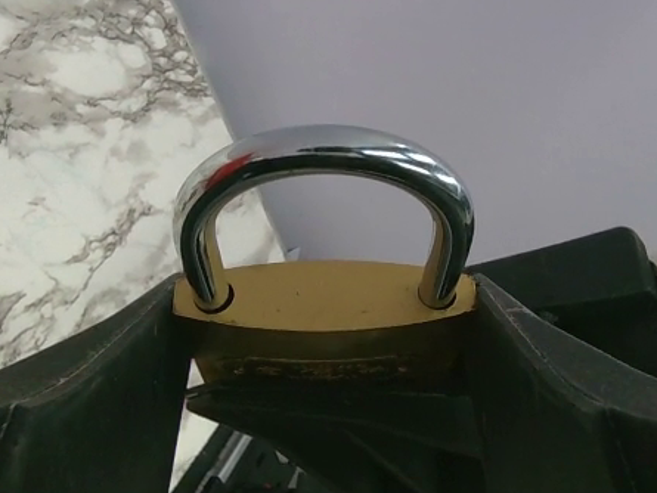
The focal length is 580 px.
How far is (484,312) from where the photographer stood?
0.383 feet

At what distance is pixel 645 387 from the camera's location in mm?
75

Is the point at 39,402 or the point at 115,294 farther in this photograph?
the point at 115,294

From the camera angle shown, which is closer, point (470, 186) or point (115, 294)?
point (115, 294)

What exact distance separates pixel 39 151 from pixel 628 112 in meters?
0.515

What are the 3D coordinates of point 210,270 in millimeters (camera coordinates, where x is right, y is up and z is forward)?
(-23, -5, 113)

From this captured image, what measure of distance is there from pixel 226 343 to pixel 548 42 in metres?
0.508

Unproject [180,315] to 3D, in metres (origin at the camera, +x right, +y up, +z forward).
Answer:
(-0.031, -0.014, 0.125)

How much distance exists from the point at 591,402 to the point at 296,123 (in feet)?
2.029

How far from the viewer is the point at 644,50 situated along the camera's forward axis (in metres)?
0.500

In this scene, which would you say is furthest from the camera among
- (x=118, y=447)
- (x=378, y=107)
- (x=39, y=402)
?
(x=378, y=107)

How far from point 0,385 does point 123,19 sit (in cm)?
52.0

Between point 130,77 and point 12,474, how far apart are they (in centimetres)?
50.9

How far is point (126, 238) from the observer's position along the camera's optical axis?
0.493 meters

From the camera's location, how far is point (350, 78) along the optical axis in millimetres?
612

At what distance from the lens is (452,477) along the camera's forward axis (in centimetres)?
17.2

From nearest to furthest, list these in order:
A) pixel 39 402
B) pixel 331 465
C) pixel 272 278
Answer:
pixel 39 402
pixel 272 278
pixel 331 465

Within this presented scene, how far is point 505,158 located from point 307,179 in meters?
0.231

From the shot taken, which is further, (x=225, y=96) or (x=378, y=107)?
(x=225, y=96)

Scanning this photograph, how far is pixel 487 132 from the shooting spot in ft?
1.934

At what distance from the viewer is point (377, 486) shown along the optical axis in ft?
0.591

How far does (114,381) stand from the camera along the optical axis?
94 millimetres

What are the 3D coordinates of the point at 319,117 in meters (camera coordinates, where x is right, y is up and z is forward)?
(-0.010, 0.146, 0.647)
